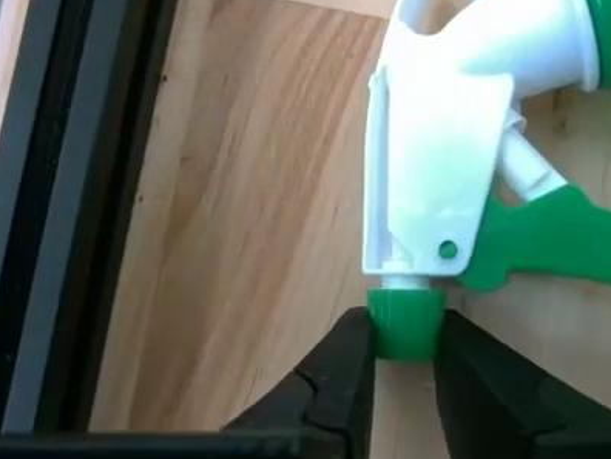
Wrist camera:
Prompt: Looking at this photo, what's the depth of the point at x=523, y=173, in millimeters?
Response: Approx. 87 mm.

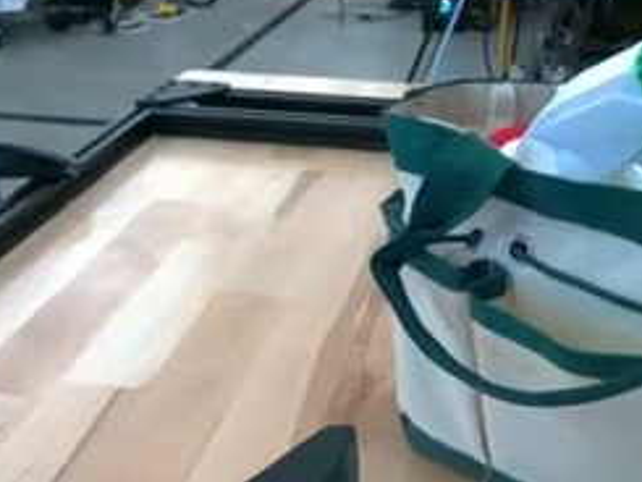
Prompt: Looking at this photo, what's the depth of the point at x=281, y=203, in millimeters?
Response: Approx. 598 mm.

